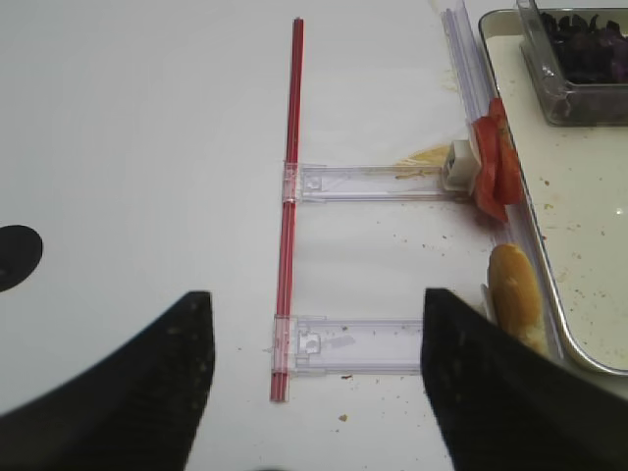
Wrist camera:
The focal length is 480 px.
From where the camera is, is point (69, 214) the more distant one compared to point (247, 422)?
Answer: yes
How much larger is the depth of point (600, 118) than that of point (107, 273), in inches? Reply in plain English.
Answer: Approximately 2.5 inches.
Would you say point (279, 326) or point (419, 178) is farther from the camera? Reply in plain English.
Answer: The more distant is point (419, 178).
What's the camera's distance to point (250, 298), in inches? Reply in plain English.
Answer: 13.6 inches or so.
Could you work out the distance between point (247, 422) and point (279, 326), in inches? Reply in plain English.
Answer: Approximately 2.5 inches.
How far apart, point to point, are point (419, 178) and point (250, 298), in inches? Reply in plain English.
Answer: That's roughly 6.8 inches.
